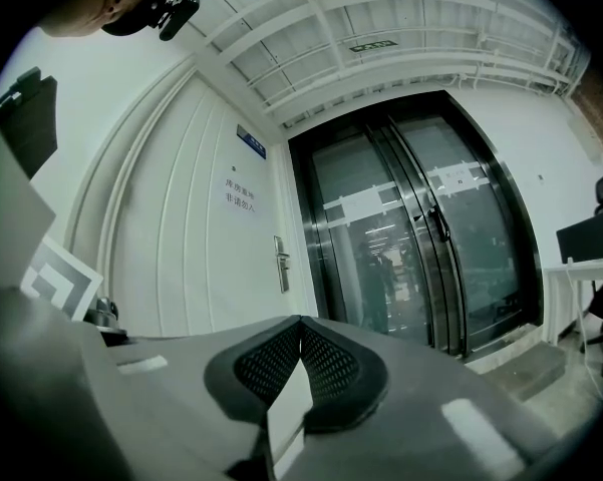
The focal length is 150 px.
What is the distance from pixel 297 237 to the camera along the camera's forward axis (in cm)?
104.7

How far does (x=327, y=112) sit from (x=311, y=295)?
1.872 metres

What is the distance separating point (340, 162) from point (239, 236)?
1208mm

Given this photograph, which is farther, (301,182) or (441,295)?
(301,182)

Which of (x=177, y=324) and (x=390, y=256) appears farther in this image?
(x=390, y=256)

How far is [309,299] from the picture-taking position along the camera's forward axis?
1.024 m

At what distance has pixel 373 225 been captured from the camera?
112.5 cm

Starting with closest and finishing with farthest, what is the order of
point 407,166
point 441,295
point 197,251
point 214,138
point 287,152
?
point 197,251 → point 214,138 → point 441,295 → point 407,166 → point 287,152

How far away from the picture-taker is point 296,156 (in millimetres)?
1450

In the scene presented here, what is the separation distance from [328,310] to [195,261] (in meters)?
0.987

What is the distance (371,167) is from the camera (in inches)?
47.17

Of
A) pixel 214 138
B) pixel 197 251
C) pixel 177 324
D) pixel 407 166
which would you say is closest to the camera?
pixel 177 324

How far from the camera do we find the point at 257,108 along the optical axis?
1026mm

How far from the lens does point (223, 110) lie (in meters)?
0.680

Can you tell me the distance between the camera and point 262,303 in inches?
26.10

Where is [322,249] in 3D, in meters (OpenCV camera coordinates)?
(0.180, 0.073, 1.277)

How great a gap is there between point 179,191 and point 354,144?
1514mm

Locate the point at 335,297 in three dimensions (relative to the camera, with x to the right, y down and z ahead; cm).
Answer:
(27.4, 45.9, 115.6)

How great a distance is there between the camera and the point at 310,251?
120.6 cm

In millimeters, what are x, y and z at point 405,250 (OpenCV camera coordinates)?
(781, 71, 990)

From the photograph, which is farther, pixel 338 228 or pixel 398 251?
pixel 338 228

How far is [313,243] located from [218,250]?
2.734 ft

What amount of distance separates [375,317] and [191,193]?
4.399 ft
